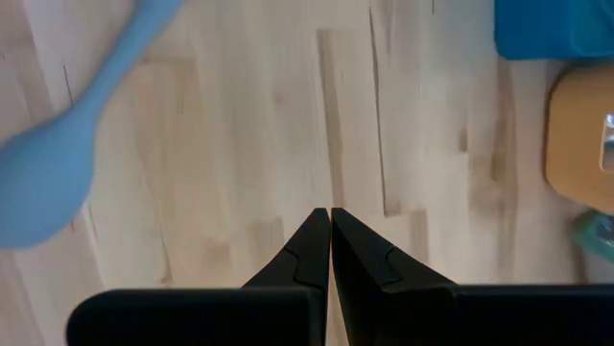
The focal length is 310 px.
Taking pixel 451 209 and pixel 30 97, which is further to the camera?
pixel 451 209

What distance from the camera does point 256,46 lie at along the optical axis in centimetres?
21.8

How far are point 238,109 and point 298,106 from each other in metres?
0.044

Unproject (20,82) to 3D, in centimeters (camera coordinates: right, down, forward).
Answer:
(-17.2, -5.3, 18.6)

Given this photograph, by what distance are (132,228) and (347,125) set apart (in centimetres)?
17.4

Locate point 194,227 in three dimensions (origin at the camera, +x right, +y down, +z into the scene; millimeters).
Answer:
(-81, 41, 228)

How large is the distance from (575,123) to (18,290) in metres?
0.445

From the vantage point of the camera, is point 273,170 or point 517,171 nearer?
point 273,170

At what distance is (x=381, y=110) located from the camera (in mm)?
251

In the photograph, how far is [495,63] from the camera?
27.2 centimetres

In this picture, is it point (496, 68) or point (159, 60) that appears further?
point (496, 68)

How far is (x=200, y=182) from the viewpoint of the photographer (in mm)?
224

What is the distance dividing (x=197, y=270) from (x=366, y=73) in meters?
0.198

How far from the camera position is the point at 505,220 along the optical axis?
305mm

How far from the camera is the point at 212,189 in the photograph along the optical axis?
227 millimetres

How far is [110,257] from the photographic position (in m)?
0.216

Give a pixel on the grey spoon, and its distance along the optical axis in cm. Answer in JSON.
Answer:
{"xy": [58, 164], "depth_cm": 19.3}

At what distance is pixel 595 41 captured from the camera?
23.4 centimetres
